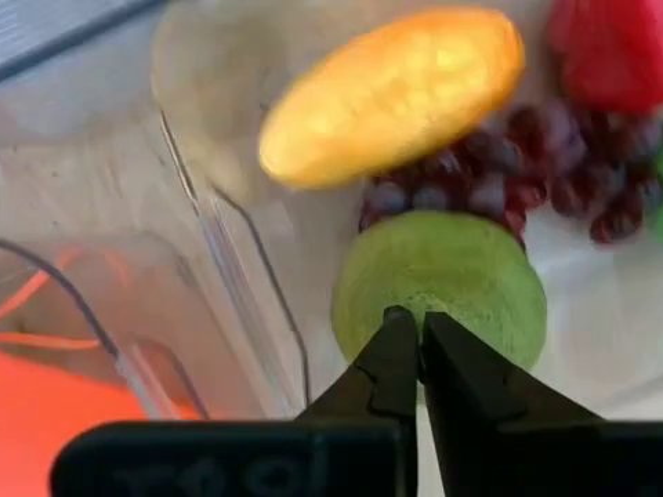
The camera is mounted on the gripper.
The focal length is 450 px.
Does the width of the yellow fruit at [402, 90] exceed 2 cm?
Yes

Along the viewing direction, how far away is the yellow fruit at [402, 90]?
154 mm

